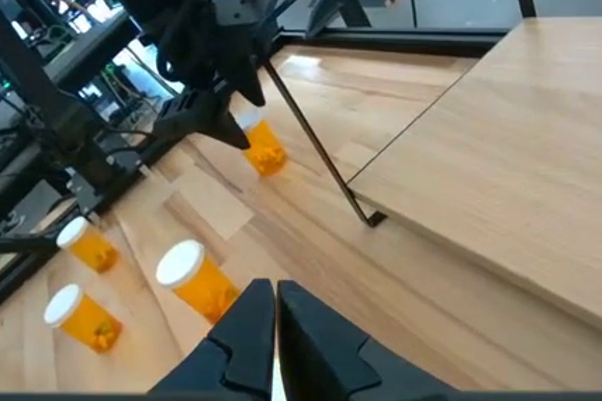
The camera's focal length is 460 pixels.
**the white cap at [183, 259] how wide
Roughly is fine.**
Approximately 4 centimeters.

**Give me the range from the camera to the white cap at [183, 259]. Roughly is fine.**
Approximately 37 centimeters.

